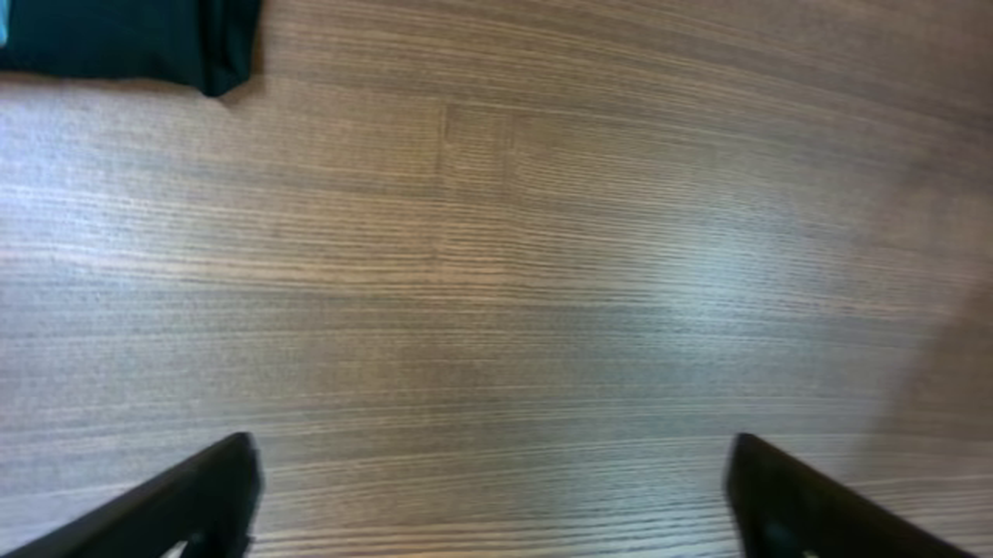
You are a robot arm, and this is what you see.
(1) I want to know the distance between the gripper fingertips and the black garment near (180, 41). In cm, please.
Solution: 20.5
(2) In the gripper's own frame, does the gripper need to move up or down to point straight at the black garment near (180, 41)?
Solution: up
